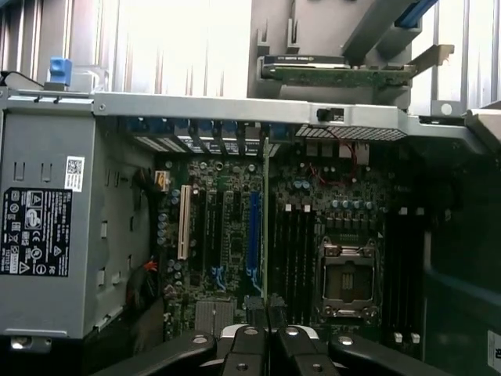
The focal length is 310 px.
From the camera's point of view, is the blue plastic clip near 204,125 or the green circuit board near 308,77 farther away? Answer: the green circuit board
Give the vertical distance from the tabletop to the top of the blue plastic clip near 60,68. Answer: 0.15 meters
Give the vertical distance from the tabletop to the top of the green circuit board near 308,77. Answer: 0.08 meters
